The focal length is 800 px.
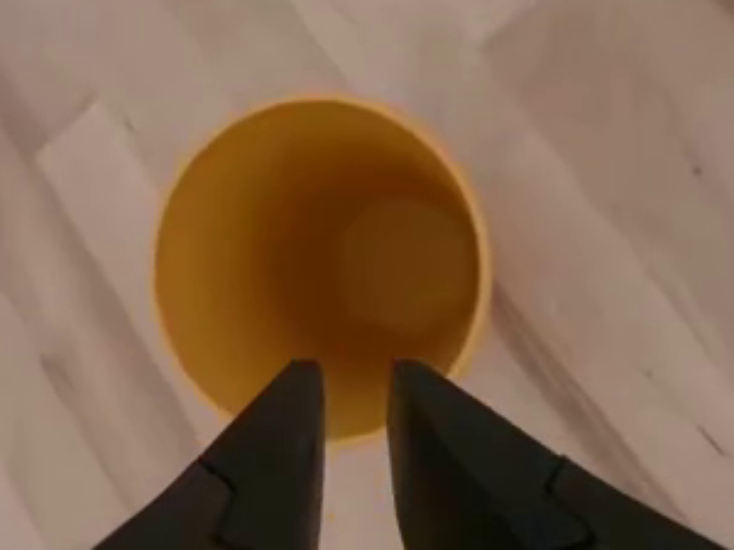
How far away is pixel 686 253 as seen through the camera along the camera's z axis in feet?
0.98

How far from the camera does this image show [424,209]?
31.7 cm

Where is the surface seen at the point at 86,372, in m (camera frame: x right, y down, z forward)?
(-0.128, 0.045, 0.354)

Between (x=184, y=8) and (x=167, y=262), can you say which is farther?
(x=184, y=8)

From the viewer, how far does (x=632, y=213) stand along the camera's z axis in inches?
11.91

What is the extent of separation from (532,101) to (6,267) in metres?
0.25

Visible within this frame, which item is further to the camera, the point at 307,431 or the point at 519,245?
the point at 519,245

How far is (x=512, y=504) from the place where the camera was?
0.07m

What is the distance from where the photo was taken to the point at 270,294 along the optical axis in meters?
0.26

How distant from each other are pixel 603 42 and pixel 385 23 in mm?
82

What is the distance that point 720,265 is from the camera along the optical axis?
297 mm

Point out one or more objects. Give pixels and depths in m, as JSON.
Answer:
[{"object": "yellow cup", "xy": [321, 262], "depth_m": 0.311}]

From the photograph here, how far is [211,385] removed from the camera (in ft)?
0.69

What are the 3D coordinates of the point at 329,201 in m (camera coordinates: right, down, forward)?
(-0.014, -0.027, 0.290)

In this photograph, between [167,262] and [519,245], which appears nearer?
[167,262]

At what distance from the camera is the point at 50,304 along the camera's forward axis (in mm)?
356

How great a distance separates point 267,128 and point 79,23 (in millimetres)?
188
